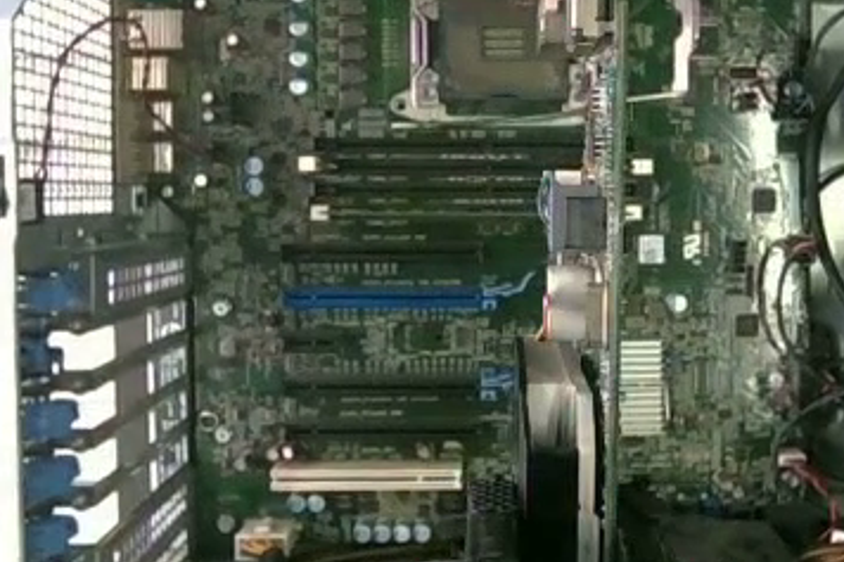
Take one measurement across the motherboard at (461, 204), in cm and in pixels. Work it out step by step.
Actual span ≈ 28.7 cm
Opposite edges: (169, 199), (795, 210)
Span in the image = sqrt((795 - 169)^2 + (210 - 199)^2) = 626 px
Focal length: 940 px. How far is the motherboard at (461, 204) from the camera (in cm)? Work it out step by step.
Distance = focal length * actual span / span in the image = 940 * 28.7 / 626 = 43.1 cm
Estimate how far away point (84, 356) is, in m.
0.321
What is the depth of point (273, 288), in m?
0.428
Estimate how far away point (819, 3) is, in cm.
43.8
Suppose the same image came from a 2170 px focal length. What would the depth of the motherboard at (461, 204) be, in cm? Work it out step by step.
Distance = focal length * actual span / span in the image = 2170 * 28.7 / 626 = 99.5 cm
